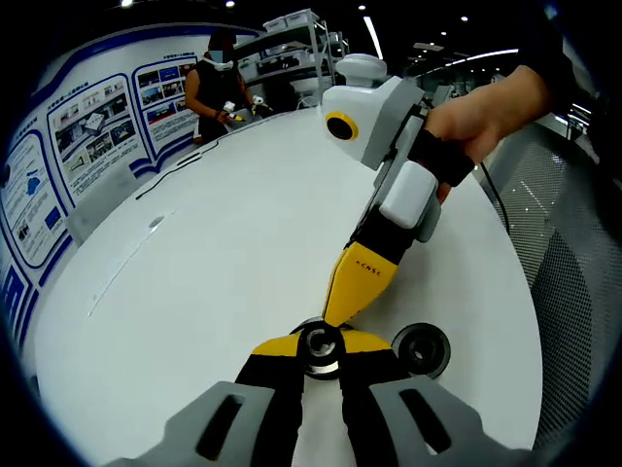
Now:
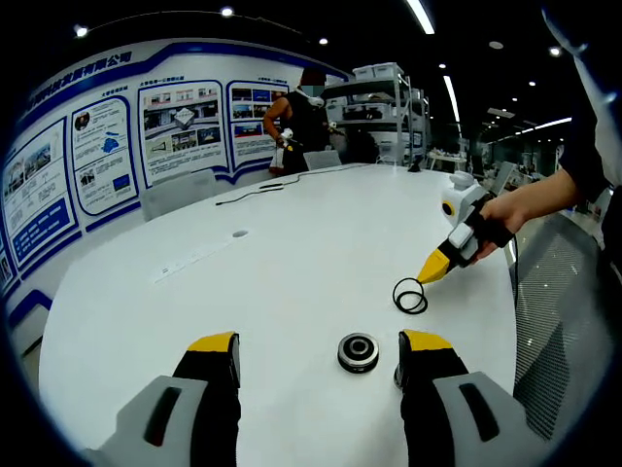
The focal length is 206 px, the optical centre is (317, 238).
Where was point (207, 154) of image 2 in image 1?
[125, 151]
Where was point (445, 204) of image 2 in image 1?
moved
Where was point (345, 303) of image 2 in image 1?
[286, 270]
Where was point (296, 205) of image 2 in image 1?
[215, 169]
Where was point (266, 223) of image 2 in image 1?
[183, 198]
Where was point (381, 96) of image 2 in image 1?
[296, 46]
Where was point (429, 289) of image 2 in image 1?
hidden
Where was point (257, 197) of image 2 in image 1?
[174, 176]
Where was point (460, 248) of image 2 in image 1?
moved
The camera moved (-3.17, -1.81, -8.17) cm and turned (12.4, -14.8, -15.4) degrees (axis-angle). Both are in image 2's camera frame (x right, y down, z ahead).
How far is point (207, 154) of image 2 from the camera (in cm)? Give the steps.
In image 1: (125, 151)
Lens distortion: too large to triangulate
Estimated depth: about 180.0 cm
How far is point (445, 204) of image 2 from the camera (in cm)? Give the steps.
In image 1: it moved, so can't triangulate
Estimated depth: about 28.0 cm
